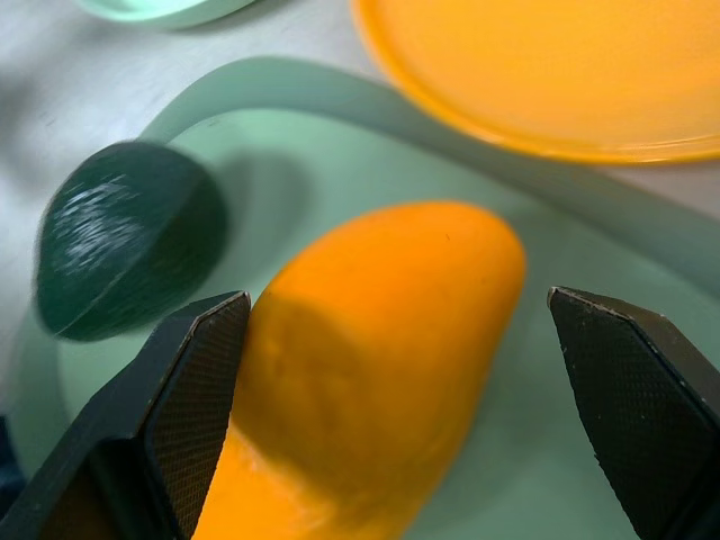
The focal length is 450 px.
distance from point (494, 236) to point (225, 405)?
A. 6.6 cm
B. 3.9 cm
A
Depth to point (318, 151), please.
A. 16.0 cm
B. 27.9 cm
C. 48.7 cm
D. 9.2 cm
A
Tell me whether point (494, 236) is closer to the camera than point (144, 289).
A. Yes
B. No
A
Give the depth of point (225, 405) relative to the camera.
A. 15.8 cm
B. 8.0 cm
B
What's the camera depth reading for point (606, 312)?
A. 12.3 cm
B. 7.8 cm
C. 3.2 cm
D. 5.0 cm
B
